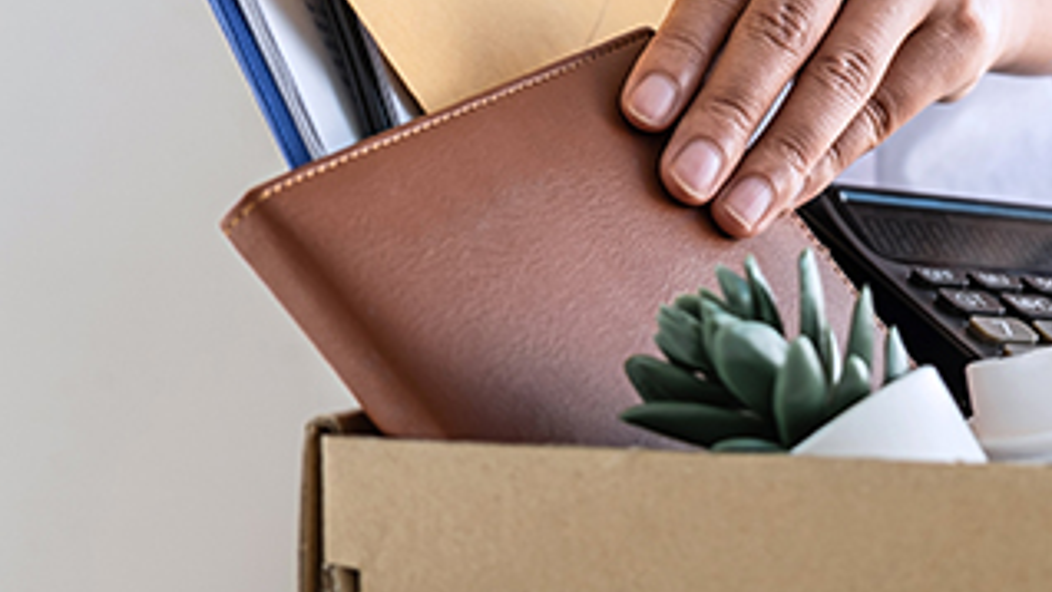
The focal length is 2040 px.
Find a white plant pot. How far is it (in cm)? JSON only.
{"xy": [901, 428], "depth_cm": 45.3}
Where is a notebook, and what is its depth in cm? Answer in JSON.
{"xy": [272, 1], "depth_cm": 61.1}
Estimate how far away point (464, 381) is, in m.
0.496
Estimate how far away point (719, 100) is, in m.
0.604
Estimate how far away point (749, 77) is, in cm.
61.3
